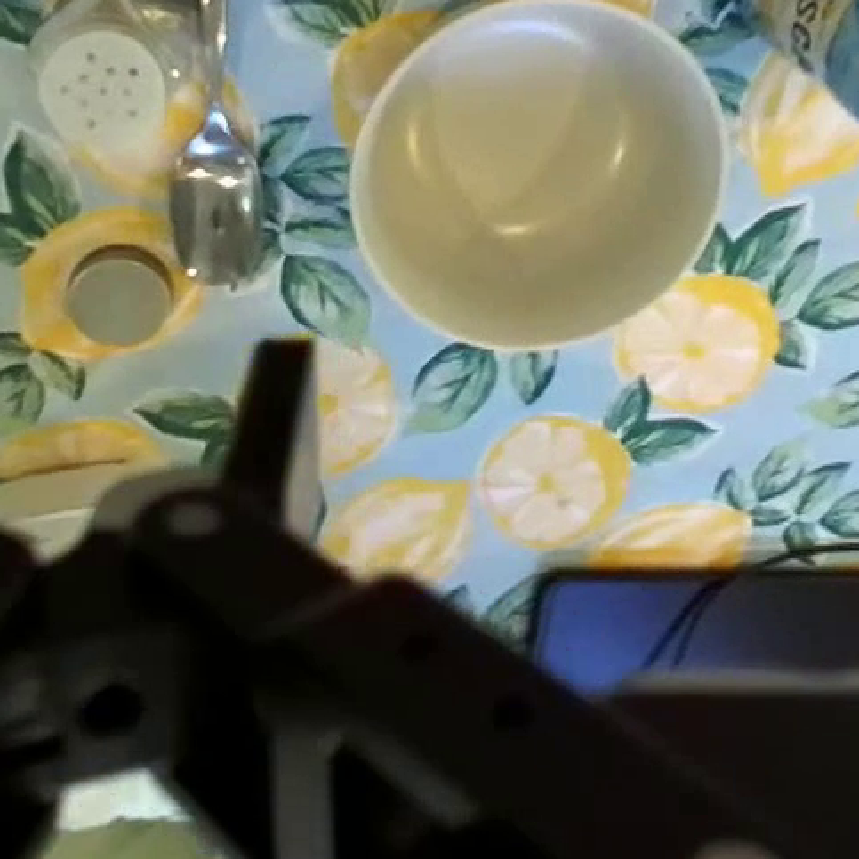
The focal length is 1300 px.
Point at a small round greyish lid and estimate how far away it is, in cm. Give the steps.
Pixel: (120, 297)
Edges: (82, 332), (158, 257)
Size in pixels = √((158 - 82)² + (332 - 257)²) = 107 px
Actual size ≈ 4.6 cm
Distance = focal length × actual size / size in pixels = 1300 × 4.6 / 107 = 55.9 cm
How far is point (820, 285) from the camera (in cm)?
60.7
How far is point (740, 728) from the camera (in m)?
0.092
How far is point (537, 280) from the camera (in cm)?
54.8
